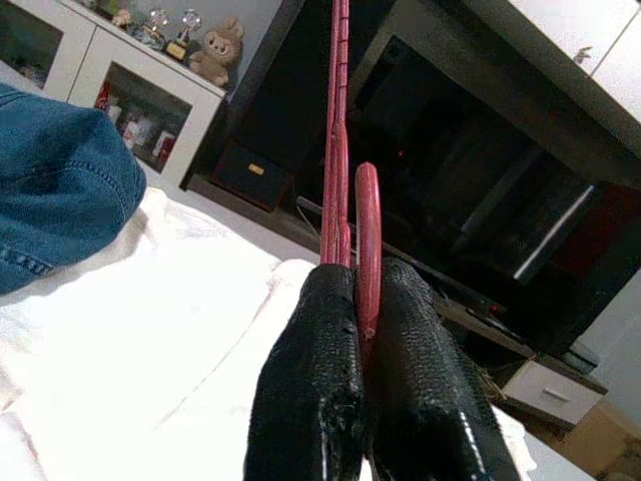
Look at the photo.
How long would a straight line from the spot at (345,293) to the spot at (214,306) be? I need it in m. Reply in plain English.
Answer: The Euclidean distance from the spot at (345,293) to the spot at (214,306) measures 0.323m.
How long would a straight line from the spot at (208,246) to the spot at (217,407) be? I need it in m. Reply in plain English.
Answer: The Euclidean distance from the spot at (208,246) to the spot at (217,407) measures 0.238m.
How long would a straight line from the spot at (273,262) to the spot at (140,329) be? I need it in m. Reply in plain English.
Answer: The Euclidean distance from the spot at (273,262) to the spot at (140,329) measures 0.365m.
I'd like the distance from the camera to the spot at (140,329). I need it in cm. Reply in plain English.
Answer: Along the camera's viewing axis, the spot at (140,329) is 30.2cm out.
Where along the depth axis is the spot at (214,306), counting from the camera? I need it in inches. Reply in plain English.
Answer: In this image, the depth of the spot at (214,306) is roughly 14.8in.
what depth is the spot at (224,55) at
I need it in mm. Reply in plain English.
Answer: The spot at (224,55) has a depth from the camera of 1395mm.
